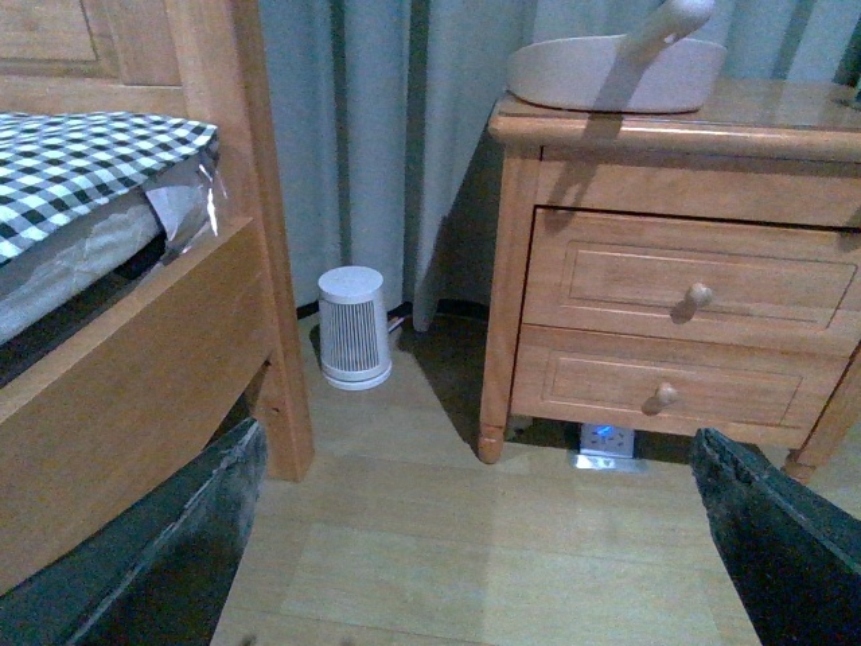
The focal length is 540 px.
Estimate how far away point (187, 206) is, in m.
0.46
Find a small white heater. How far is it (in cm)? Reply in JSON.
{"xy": [353, 327], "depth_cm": 90.1}
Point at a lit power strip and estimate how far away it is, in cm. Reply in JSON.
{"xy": [607, 438], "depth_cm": 78.1}
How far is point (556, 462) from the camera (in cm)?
78.6
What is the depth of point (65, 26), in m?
0.46
